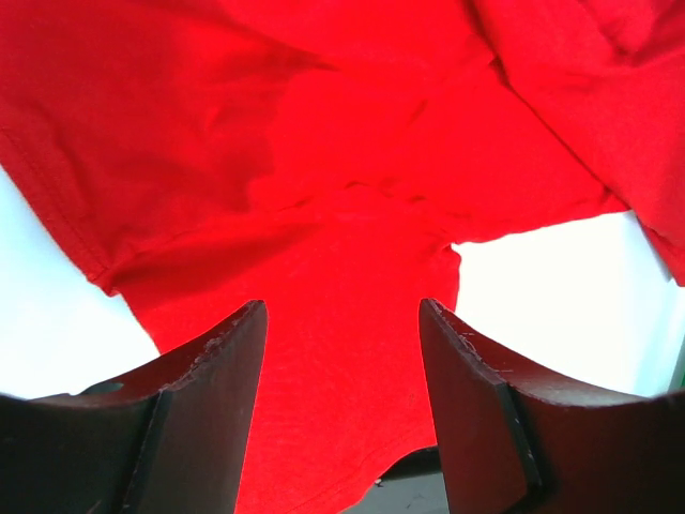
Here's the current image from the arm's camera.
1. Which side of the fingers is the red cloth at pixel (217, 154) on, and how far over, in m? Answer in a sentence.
The left-right offset of the red cloth at pixel (217, 154) with respect to the end effector is 0.056 m left.
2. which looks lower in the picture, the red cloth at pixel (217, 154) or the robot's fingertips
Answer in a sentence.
The robot's fingertips are lower in the picture.
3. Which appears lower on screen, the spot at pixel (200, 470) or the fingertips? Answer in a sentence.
In the photo, the spot at pixel (200, 470) appears lower than the fingertips.
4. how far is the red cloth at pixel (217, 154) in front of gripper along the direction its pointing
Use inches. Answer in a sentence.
The axial distance from the jaws to the red cloth at pixel (217, 154) is 3.1 in.
